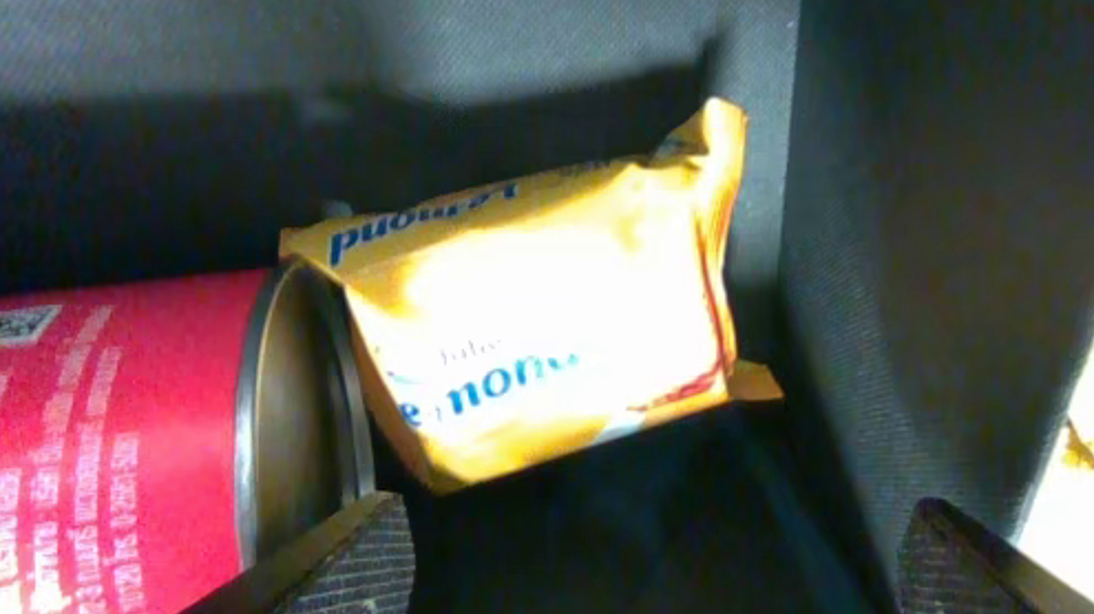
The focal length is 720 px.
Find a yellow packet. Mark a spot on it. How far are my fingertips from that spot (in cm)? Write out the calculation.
Where the fingertips would meet: pixel (643, 532), depth ≈ 9.5 cm
Yellow packet: pixel (535, 288), depth ≈ 11.0 cm
Forward = object depth − fingertip depth = 11.0 − 9.5 = 1.5 cm
Right of the fingertips ≈ -1.7 cm
Down from the fingertips ≈ -3.2 cm
Straight-line distance = √(forward² + right² + down²) = √(1.5² + (-1.7)² + (-3.2)²) = 3.9 cm
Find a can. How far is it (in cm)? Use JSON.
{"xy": [155, 433], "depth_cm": 7.8}
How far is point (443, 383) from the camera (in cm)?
11.1
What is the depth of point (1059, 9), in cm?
6.9
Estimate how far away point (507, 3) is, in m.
0.114
